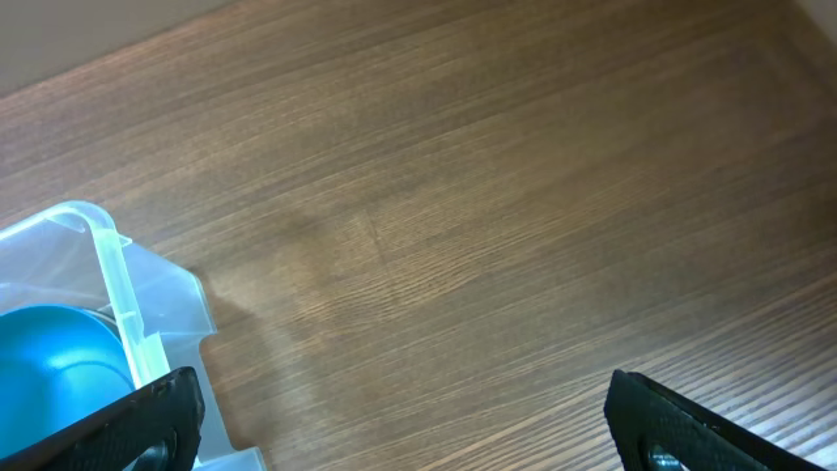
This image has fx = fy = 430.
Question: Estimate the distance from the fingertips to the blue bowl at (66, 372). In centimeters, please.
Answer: 40.2

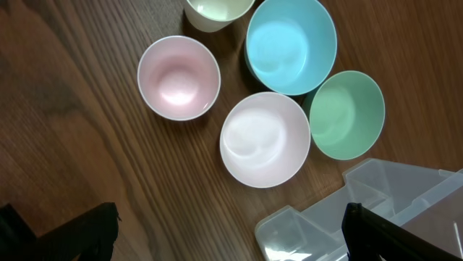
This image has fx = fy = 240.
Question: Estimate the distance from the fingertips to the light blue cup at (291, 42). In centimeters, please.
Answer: 29.0

